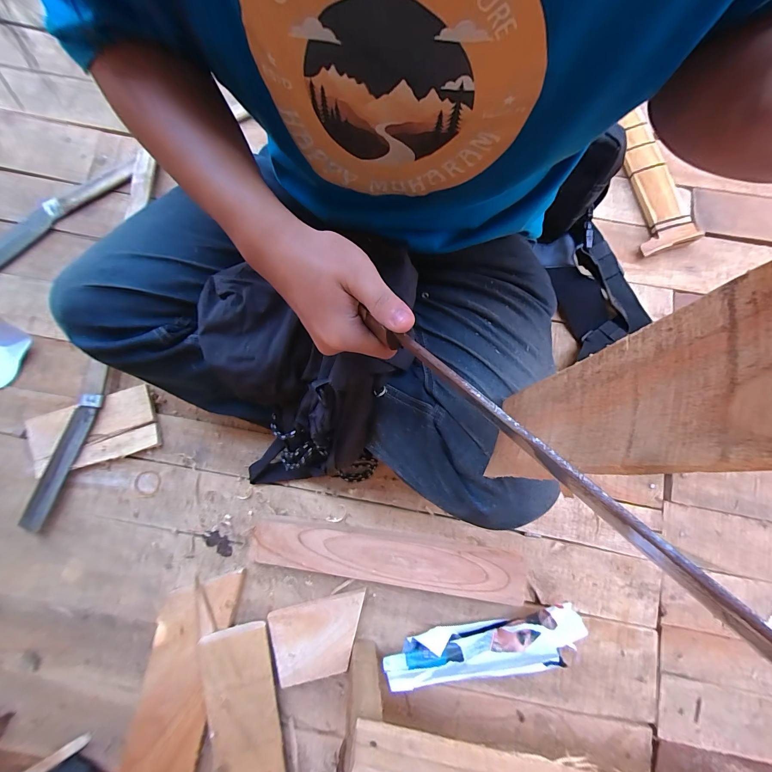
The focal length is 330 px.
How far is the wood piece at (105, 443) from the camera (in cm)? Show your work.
Endpoints: (30, 453), (156, 414)
Actual span ≈ 20.4 cm
Apparent span = √((156 - 30)² + (453 - 414)²) = 132 px
Distance from the camera = focal length · actual span / apparent span = 330 · 20.4 / 132 = 51.0 cm
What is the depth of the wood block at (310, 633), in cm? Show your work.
Endpoints: (266, 620), (364, 599)
Actual span ≈ 13.9 cm
Apparent span = √((364 - 266)² + (620 - 599)²) = 100 px
Distance from the camera = focal length · actual span / apparent span = 330 · 13.9 / 100 = 45.9 cm
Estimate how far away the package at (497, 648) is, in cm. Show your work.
Endpoints: (383, 668), (588, 632)
Actual span ≈ 27.9 cm
Apparent span = √((588 - 383)² + (668 - 632)²) = 208 px
Distance from the camera = focal length · actual span / apparent span = 330 · 27.9 / 208 = 44.3 cm
